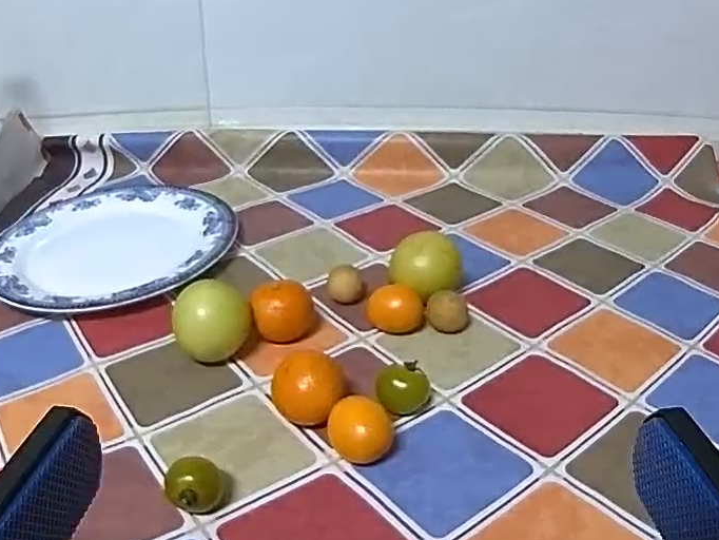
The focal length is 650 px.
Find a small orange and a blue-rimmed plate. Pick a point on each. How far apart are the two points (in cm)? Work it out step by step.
Small orange: pixel (307, 384), depth ≈ 32.9 cm
Blue-rimmed plate: pixel (120, 246), depth ≈ 52.4 cm
Gap in the image plane ≈ 18.9 cm
Depth gap = 52.4 − 32.9 = 19.5 cm
Straight-line distance = √(gap in the image plane² + depth gap²) = √(18.9² + 19.5²) = 27.2 cm
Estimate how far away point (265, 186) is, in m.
0.636
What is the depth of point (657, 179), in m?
0.616
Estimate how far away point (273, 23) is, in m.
0.635
